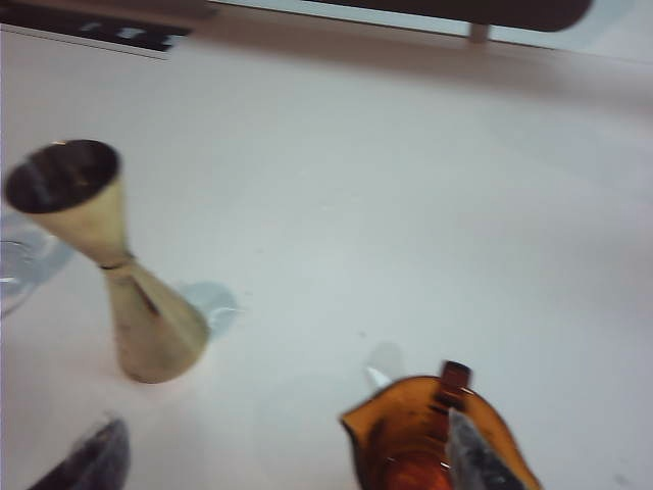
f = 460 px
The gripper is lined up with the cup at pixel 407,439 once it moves 3.8 cm to the right and 8.4 cm down.
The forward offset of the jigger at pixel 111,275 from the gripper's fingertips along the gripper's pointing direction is 11.3 cm.
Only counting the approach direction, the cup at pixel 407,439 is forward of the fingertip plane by 5.8 cm.
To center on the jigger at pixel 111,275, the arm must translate left.
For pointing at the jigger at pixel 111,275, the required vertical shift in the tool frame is down.
